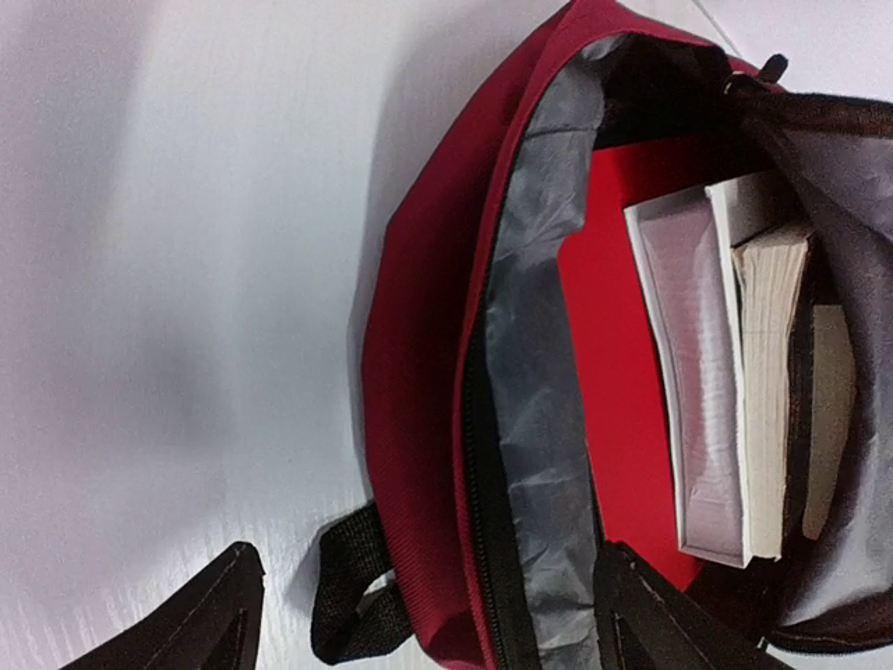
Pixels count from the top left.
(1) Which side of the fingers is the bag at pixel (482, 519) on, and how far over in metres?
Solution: Just about 0.011m to the right.
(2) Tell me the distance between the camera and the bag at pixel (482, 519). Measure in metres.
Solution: The camera is 0.107m from the bag at pixel (482, 519).
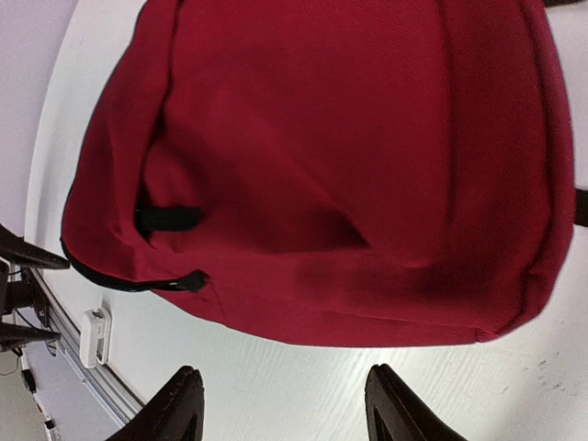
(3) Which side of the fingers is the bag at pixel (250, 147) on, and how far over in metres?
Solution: Just about 0.018m to the left.
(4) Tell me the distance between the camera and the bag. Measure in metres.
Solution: The camera is 0.131m from the bag.
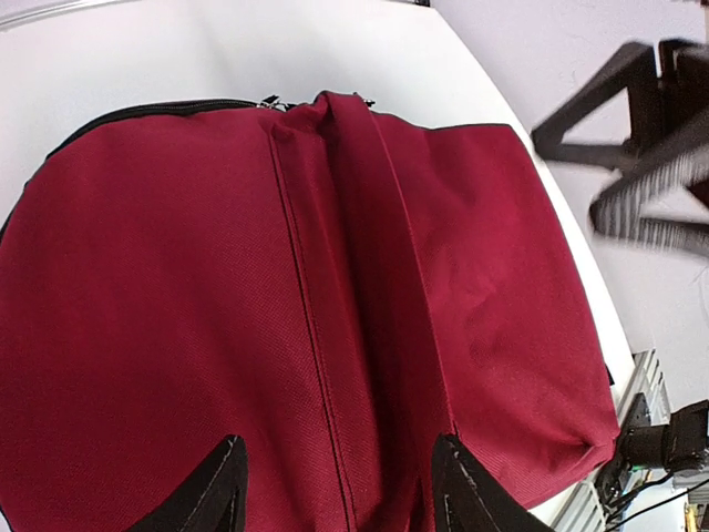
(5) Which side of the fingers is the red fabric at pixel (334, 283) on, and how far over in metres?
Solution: Just about 0.005m to the left.
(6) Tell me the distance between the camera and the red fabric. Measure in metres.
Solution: The camera is 0.163m from the red fabric.
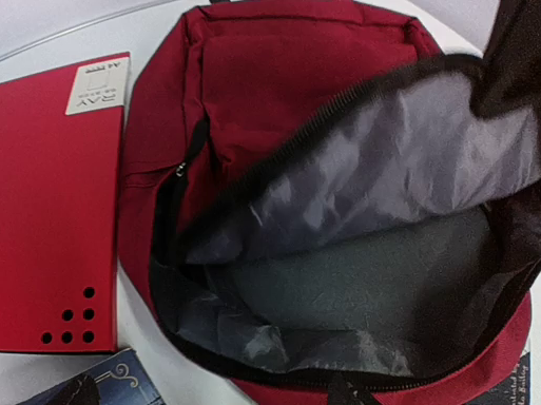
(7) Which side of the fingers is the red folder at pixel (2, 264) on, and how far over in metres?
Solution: Just about 0.162m to the left.
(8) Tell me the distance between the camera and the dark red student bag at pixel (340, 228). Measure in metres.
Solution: The camera is 0.195m from the dark red student bag.
